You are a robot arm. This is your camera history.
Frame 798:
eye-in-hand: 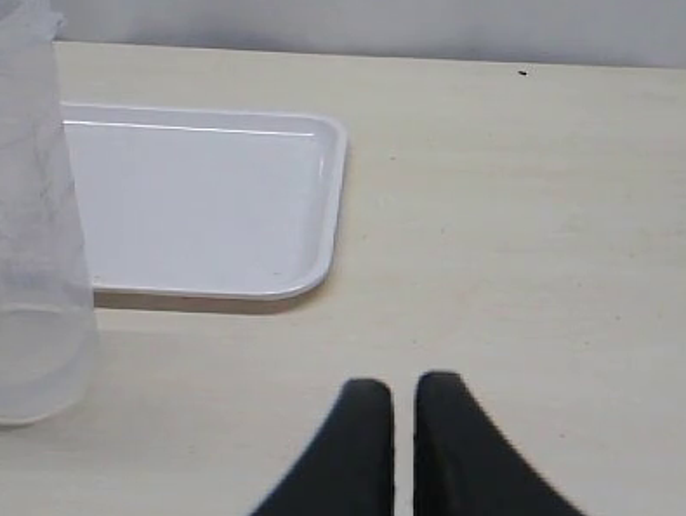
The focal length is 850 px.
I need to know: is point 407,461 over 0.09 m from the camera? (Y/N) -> Y
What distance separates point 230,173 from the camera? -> about 0.554 m
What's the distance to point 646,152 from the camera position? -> about 0.590 m
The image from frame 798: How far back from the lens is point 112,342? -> about 0.423 m
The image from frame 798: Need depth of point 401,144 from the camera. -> about 0.590 m
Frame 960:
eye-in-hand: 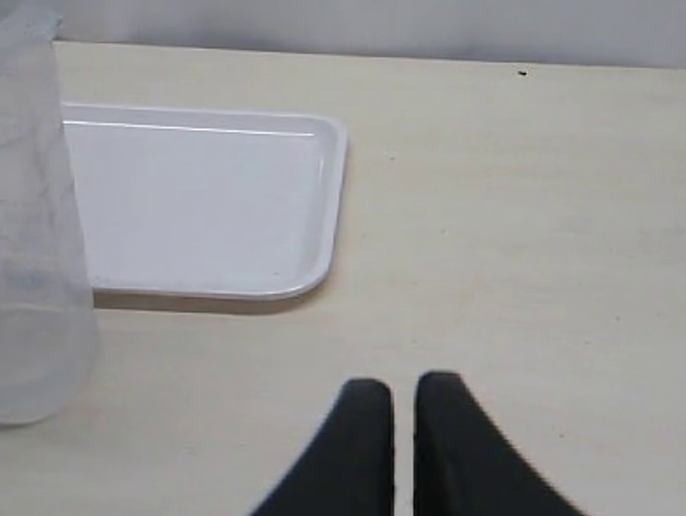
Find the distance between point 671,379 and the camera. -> about 0.408 m
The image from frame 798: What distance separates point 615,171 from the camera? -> about 0.567 m
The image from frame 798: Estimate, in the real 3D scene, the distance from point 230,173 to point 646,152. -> about 0.287 m
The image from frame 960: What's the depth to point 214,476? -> about 0.358 m
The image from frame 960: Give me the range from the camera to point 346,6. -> about 0.689 m
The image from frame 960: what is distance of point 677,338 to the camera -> about 0.432 m
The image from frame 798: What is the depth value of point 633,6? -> about 0.674 m
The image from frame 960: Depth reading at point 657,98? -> about 0.660 m
